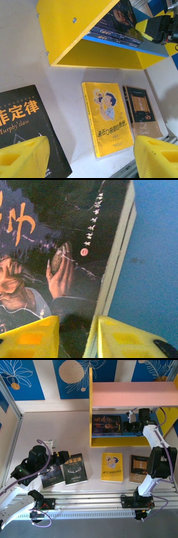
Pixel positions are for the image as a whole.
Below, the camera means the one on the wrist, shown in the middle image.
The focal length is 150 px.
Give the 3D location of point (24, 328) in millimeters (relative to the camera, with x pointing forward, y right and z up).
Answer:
(71, -32, -29)

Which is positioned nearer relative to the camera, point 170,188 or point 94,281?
point 94,281

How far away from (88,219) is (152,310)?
0.236 feet

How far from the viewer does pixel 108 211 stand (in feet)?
0.30

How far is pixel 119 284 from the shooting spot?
112 millimetres

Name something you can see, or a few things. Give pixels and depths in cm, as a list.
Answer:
- top dark book (38, 246): 10.9 cm

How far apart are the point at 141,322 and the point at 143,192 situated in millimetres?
98

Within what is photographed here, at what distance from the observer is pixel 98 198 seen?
9.4 cm

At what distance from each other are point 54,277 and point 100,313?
0.04 meters

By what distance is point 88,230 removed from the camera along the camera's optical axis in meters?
0.09

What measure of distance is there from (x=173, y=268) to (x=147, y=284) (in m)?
0.02

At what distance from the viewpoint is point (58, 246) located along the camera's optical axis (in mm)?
101

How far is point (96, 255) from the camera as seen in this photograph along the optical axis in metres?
0.09

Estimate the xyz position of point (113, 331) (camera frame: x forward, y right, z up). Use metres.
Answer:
(0.072, 0.012, -0.030)

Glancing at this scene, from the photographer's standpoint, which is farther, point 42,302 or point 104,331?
point 42,302

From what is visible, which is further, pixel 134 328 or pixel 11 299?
pixel 11 299

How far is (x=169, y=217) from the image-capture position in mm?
110

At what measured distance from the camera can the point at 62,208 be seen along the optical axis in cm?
10.5
